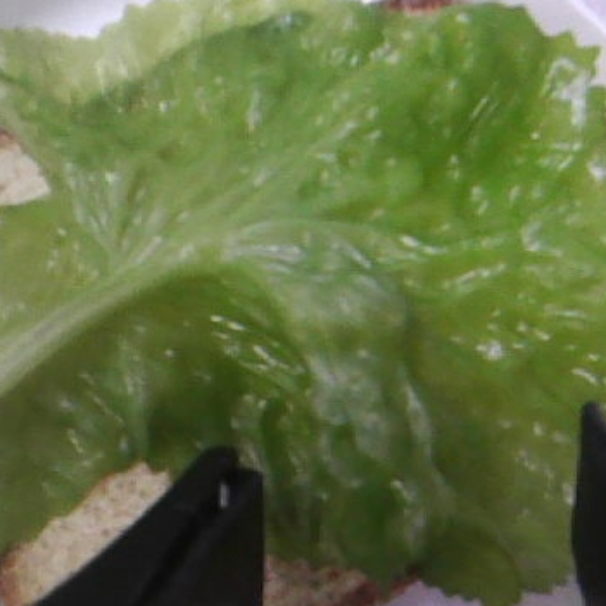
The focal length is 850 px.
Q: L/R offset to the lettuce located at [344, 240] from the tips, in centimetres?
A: In the left-right direction, the lettuce located at [344, 240] is displaced from the claw by 1.2 cm left.
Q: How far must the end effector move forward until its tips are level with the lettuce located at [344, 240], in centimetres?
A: For the fingertips to be even with the lettuce located at [344, 240], the arm must advance 3.5 cm.
